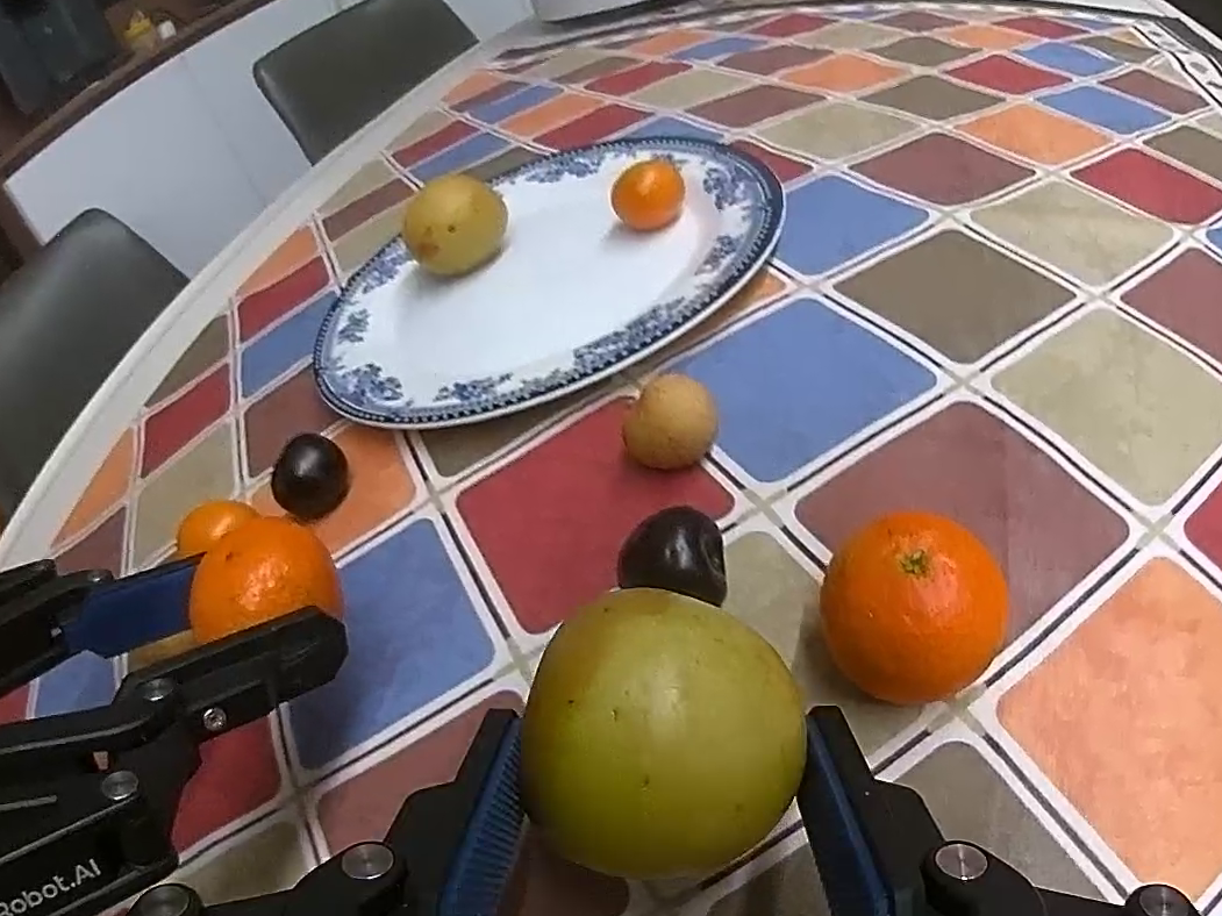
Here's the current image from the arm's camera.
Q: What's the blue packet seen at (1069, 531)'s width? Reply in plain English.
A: I can't answer that: there isn't a blue packet in the photo.
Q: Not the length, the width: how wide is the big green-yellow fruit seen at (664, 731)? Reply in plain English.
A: Looks like 4.2 cm.
